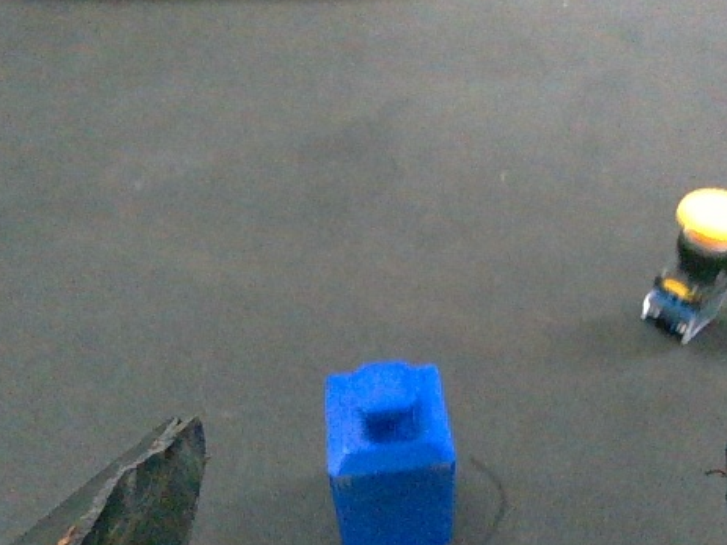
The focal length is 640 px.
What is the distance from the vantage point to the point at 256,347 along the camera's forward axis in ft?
1.19

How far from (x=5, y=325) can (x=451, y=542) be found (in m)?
0.29

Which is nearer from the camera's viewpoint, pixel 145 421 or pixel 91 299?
pixel 145 421

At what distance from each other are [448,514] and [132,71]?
604 millimetres

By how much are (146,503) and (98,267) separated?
382 mm

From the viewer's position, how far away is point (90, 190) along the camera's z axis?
1.668ft

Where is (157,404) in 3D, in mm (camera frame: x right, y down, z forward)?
(-107, 70, 338)

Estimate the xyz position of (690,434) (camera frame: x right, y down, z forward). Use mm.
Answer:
(161, 80, 298)

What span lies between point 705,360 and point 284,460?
0.757 feet

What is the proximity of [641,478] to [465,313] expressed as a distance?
135mm

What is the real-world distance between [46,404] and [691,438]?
13.05 inches

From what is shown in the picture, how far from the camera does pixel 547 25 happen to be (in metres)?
0.75

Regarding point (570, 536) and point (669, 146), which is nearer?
point (570, 536)

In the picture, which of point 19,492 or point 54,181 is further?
point 54,181

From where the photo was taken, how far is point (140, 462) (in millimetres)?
85

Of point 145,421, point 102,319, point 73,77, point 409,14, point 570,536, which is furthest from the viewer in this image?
point 409,14

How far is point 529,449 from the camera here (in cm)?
29.8

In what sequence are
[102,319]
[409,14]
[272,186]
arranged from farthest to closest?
[409,14] > [272,186] > [102,319]

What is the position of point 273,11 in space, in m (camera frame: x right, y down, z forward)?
(-0.110, -0.325, 0.816)

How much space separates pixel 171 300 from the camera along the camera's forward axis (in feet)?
1.31

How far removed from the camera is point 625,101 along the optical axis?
58.9cm

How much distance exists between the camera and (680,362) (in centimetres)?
33.3

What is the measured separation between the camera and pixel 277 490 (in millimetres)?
292
